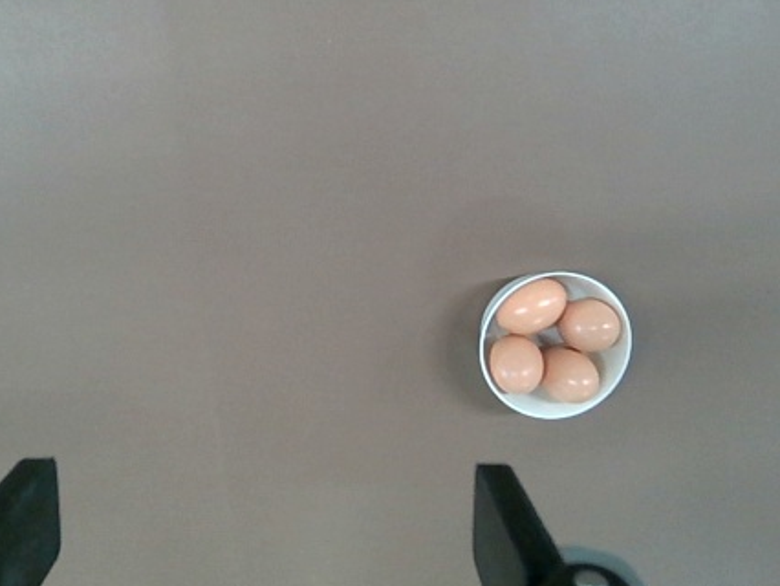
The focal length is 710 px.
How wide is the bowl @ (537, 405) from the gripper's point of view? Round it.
roughly 12 cm

